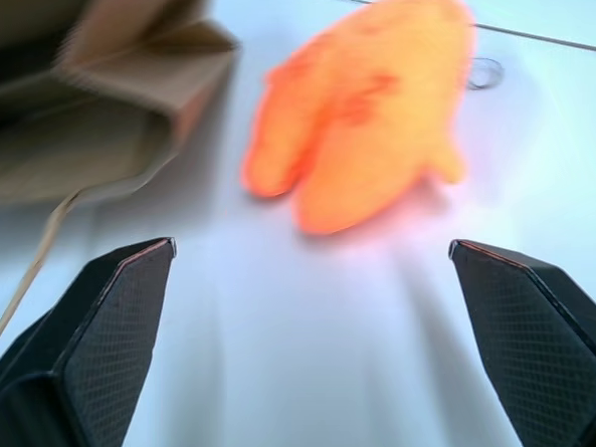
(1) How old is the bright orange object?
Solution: The photo doesn't show how old it is, so I can't tell.
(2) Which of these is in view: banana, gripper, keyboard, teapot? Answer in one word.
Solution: Gripper
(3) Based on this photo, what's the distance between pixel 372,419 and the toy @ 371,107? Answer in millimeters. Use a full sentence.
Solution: Going straight from pixel 372,419 to the toy @ 371,107 covers 113 millimetres.
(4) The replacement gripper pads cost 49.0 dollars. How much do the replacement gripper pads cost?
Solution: The replacement gripper pads cost 49.0 dollars.
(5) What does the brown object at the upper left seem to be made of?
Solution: It seems to be made of brown paper or thin cardboard.
